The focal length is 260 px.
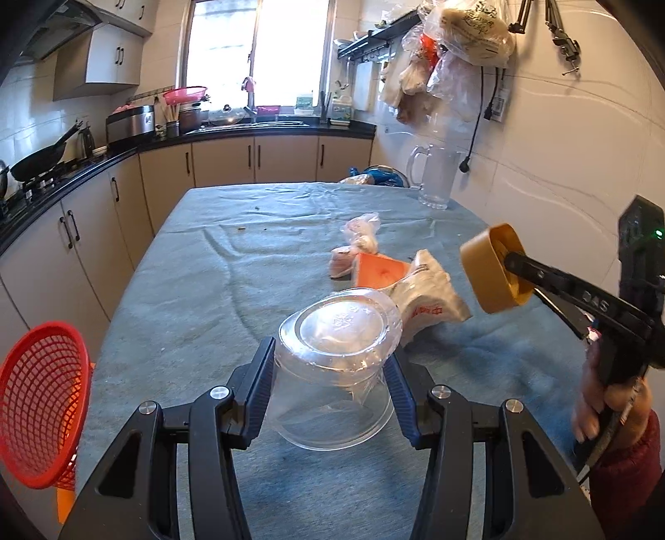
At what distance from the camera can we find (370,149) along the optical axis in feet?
4.692

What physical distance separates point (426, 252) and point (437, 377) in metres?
0.114

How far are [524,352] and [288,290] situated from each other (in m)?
0.285

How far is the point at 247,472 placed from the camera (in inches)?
4.82

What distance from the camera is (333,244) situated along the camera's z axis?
367 millimetres

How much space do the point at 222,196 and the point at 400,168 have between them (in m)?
0.951

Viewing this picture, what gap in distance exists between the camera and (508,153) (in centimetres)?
54.6

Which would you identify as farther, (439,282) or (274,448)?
(439,282)

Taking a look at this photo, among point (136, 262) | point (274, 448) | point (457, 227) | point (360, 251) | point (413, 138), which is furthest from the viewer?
point (136, 262)

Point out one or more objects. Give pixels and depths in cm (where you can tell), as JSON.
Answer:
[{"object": "yellow tub", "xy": [493, 270], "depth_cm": 15.2}, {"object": "clear plastic container", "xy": [335, 370]}, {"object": "grey-blue tablecloth", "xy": [200, 291], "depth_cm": 25.5}, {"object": "small knotted bag", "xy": [362, 237], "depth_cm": 30.6}, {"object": "printed crumpled plastic bag", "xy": [428, 297], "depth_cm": 18.4}, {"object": "orange wrapper", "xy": [380, 272], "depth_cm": 23.9}]

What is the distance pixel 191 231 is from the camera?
0.360 metres

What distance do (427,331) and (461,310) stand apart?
60 millimetres

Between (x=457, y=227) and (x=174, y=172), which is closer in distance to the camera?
(x=457, y=227)

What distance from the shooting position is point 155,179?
118.1 cm

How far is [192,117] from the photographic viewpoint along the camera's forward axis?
1268mm

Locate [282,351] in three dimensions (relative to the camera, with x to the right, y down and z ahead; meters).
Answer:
(-0.021, 0.033, 0.107)

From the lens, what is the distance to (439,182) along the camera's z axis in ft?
1.787

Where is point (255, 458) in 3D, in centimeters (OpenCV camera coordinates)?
(-4.9, 12.0, 13.2)
